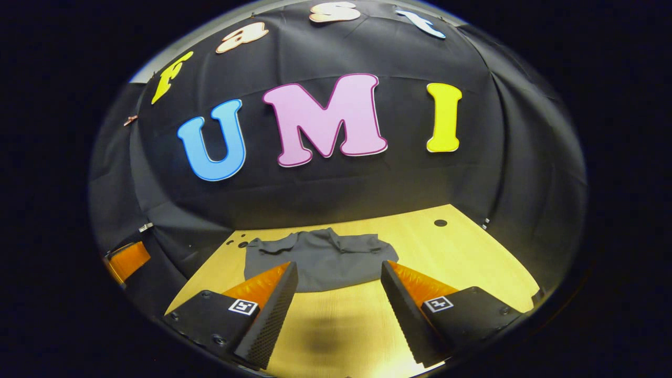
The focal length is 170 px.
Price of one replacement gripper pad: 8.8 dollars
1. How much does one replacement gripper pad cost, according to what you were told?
8.8 dollars
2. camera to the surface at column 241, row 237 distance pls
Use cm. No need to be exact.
68 centimetres.
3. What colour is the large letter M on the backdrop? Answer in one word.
Pink
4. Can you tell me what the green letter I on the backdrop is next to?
The I is yellow, not green; it's next to the M.
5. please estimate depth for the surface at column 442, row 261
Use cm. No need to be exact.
38 centimetres.
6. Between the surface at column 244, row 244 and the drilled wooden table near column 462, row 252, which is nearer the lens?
The drilled wooden table near column 462, row 252.
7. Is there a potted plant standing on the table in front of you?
No, there is no potted plant on the table.
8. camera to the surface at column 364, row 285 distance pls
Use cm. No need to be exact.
37 centimetres.
